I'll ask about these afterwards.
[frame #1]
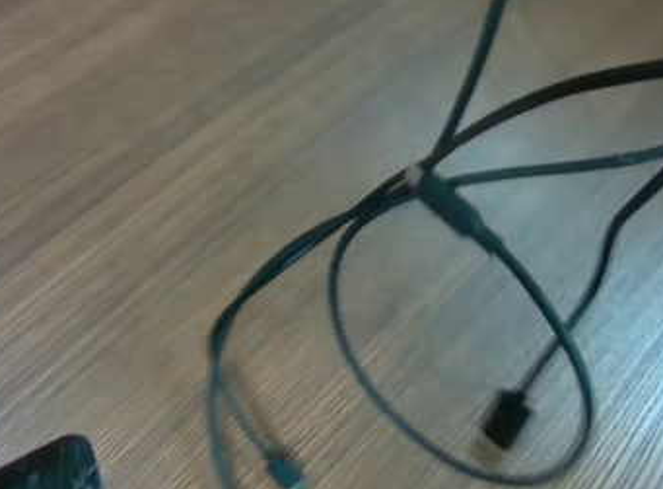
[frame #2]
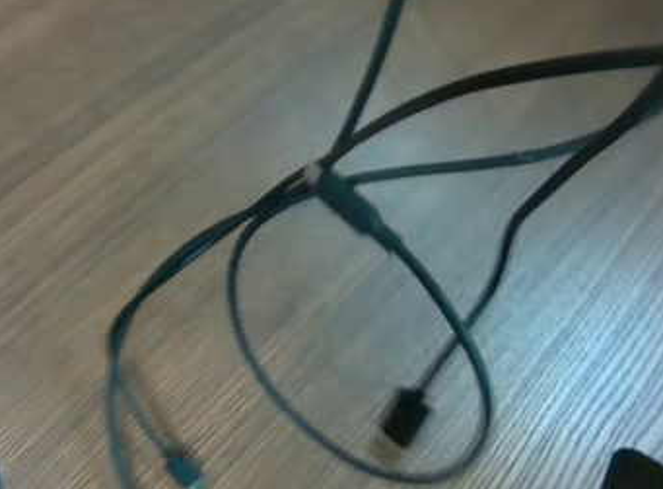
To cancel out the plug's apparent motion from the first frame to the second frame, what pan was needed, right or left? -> left
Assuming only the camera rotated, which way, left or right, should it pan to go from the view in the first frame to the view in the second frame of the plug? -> right
